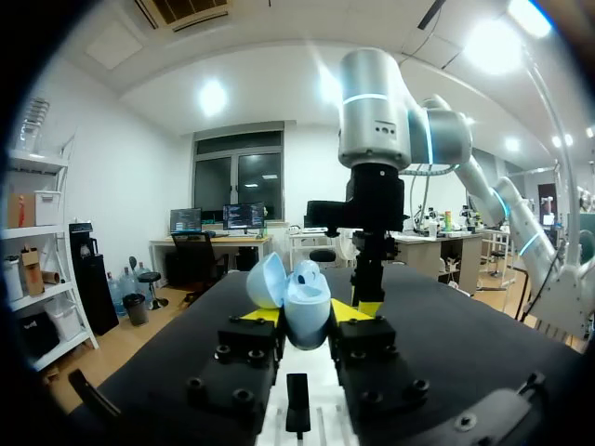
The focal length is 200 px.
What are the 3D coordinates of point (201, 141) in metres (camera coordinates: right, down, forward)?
(-1.844, -1.502, 2.844)

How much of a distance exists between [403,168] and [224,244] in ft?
6.558

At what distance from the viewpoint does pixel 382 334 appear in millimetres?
69

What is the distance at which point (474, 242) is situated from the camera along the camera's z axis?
147.4 cm

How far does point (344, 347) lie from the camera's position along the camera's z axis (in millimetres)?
70

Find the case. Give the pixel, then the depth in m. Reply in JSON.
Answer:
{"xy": [303, 302], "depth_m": 0.092}

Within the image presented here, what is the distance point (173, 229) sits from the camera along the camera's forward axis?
2.209 m

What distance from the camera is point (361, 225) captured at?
0.672 feet

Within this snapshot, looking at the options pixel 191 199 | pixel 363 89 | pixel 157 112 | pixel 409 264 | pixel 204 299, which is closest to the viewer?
pixel 363 89

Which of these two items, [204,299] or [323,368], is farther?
[204,299]

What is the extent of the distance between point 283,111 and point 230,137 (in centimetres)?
104.6

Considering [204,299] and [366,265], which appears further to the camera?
[204,299]

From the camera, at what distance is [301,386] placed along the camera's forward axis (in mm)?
142

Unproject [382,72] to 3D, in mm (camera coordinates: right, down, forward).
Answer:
(99, -203, 181)

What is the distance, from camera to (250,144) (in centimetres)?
286.9

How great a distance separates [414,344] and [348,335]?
0.253 m

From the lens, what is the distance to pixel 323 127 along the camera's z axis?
2.770 m

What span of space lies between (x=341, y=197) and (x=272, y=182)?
1062 mm
